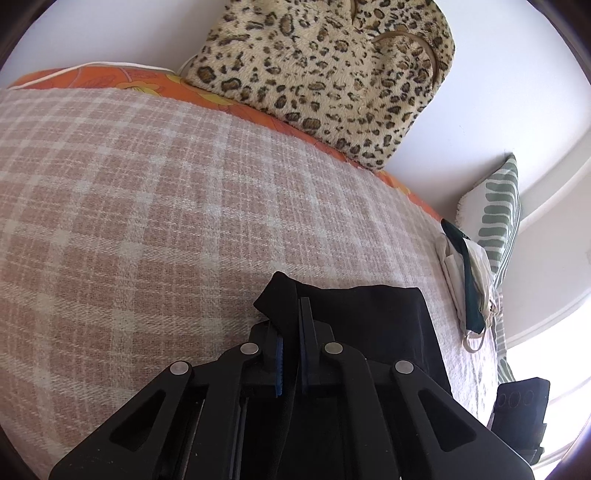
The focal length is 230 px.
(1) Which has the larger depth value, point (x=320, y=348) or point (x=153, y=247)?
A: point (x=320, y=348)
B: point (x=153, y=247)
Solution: B: point (x=153, y=247)
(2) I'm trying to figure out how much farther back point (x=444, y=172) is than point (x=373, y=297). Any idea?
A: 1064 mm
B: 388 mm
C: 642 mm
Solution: B: 388 mm
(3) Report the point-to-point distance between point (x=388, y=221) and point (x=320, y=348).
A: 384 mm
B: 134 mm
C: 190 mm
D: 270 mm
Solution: D: 270 mm
